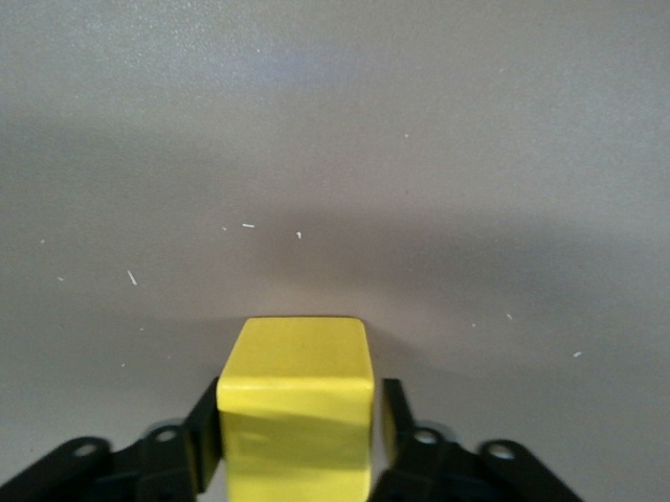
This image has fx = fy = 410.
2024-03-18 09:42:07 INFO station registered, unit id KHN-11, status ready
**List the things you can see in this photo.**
Yellow block, black gripper fingers, grey surface, small white specks

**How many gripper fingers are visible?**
There are two gripper fingers visible.

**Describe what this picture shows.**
A yellow block sits between the black fingers of a gripper, above or on a plain grey surface scattered with tiny white bits.

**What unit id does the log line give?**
The unit id in the log line is KHN-11.

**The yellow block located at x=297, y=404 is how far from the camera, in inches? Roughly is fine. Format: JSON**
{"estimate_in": 5}

